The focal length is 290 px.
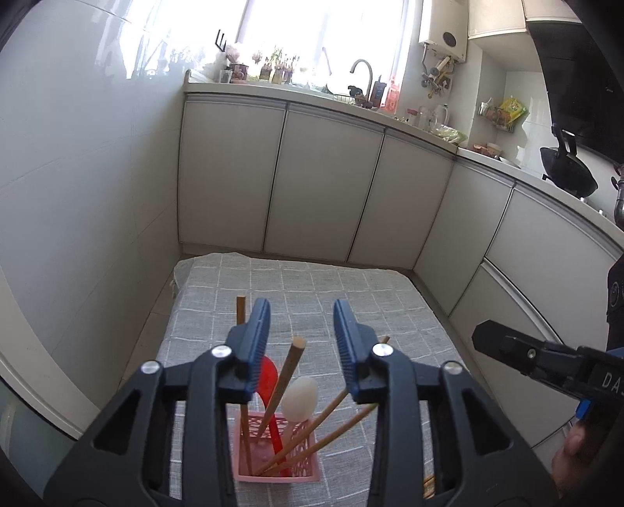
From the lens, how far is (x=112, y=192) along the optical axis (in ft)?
1.382

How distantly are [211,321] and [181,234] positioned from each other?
0.688 metres

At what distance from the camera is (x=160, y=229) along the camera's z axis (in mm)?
753

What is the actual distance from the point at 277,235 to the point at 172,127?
1.951 ft

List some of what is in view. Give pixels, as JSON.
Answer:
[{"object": "tabletop", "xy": [351, 296]}, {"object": "pink holder", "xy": [268, 452]}]

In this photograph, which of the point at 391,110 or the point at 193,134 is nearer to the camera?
the point at 193,134

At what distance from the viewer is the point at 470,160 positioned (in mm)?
790

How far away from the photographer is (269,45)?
1046mm

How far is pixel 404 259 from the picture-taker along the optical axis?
1132 millimetres

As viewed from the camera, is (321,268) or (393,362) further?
(321,268)

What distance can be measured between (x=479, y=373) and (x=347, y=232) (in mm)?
812

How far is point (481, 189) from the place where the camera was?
735 millimetres

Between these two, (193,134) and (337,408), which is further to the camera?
(193,134)

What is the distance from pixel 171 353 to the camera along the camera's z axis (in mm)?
308

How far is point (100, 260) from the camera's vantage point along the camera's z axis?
0.407 meters

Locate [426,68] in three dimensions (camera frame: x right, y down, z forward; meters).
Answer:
(0.795, -1.111, 1.068)

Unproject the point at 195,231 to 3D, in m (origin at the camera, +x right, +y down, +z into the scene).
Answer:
(-0.442, -0.057, 0.952)

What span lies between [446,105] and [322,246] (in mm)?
1233
